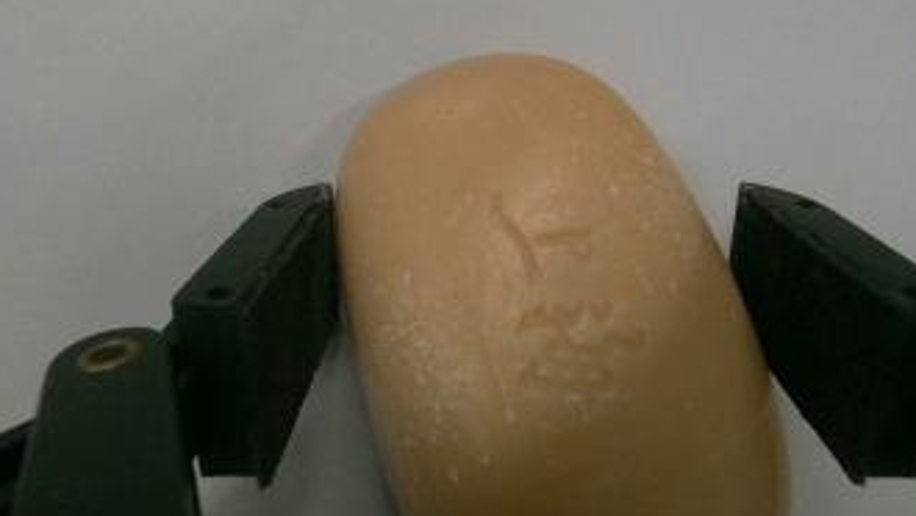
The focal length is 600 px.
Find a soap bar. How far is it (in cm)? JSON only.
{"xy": [564, 370], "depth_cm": 6.8}
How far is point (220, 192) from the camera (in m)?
0.113
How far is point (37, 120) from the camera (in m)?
0.118
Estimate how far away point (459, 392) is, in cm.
6.9
